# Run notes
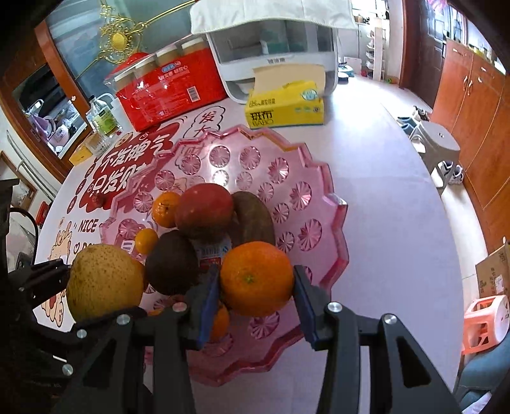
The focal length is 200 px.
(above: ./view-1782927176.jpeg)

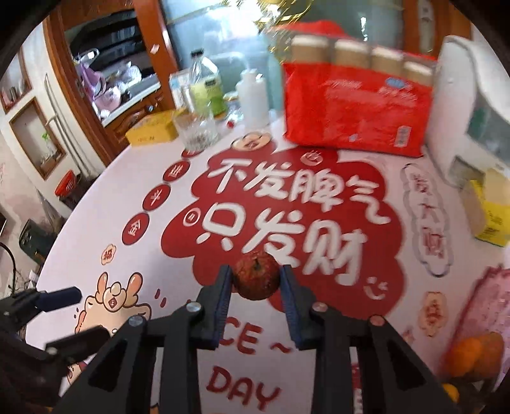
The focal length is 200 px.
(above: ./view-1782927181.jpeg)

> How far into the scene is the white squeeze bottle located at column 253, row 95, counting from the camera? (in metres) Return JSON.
{"estimate_m": 0.338}
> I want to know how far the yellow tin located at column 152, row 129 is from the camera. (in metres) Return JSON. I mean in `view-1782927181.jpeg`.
{"estimate_m": 0.412}
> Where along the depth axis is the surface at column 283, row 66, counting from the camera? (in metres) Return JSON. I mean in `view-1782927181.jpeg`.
{"estimate_m": 0.233}
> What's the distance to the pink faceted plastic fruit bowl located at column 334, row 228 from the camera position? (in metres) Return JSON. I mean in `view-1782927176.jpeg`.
{"estimate_m": 0.142}
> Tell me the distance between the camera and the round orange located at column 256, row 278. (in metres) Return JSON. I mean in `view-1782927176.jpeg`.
{"estimate_m": 0.098}
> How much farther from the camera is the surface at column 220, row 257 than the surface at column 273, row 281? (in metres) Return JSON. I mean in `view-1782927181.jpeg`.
{"estimate_m": 0.112}
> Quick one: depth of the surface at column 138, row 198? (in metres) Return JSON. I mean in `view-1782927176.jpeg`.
{"estimate_m": 0.230}
